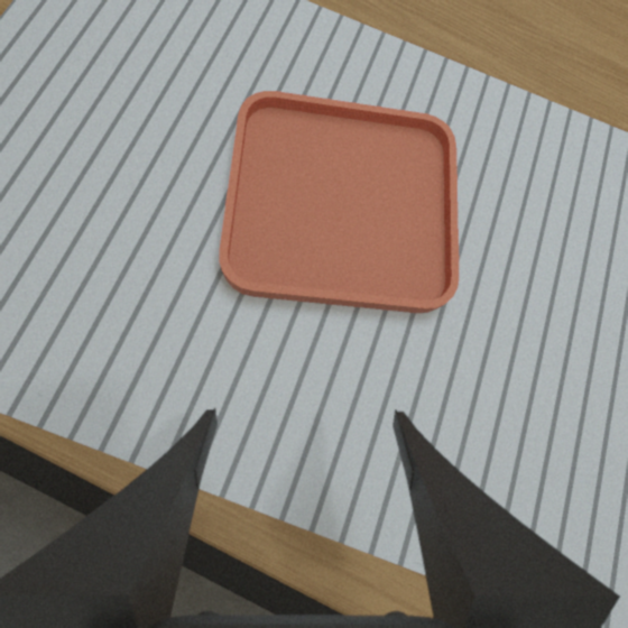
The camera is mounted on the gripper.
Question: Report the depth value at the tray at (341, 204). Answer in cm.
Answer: 25 cm

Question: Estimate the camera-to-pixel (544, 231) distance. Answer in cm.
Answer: 27 cm

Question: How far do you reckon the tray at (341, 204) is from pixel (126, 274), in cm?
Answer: 13 cm

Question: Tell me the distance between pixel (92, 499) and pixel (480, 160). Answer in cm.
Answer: 104 cm

